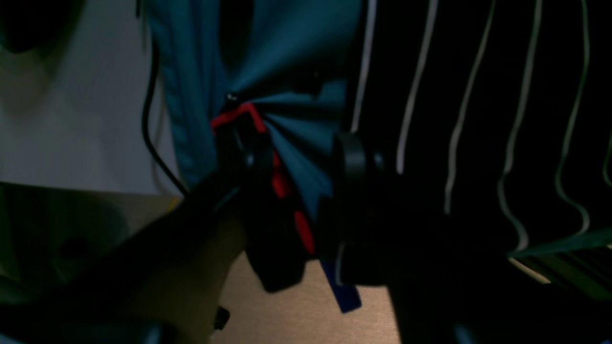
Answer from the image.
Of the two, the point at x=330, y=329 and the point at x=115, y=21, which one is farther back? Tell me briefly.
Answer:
The point at x=330, y=329 is more distant.
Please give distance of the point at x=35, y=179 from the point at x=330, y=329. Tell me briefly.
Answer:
That's roughly 1.068 meters.
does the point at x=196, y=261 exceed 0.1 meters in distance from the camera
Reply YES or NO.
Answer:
NO
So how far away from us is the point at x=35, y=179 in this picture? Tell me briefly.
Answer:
It's about 0.163 meters away.
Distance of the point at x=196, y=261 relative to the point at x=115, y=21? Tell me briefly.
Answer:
Best guess: 0.151 meters.
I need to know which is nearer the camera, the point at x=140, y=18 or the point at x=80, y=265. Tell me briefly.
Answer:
That would be the point at x=140, y=18.
